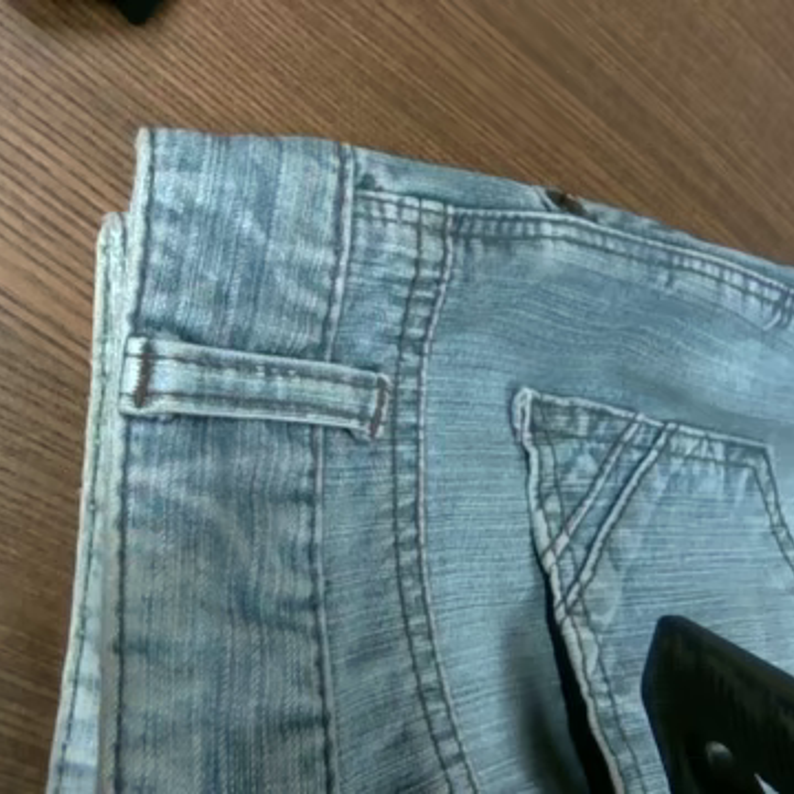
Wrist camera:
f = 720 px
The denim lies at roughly 19 centimeters from the camera.
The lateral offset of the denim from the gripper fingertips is 5 centimeters to the right.
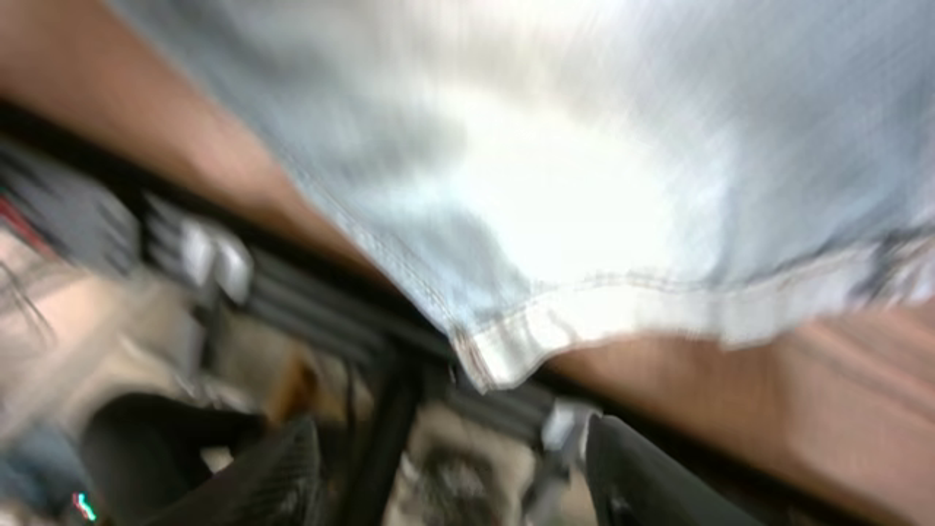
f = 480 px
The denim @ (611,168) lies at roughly 18 centimeters from the camera.
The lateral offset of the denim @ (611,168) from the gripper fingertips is 5 centimeters to the right.
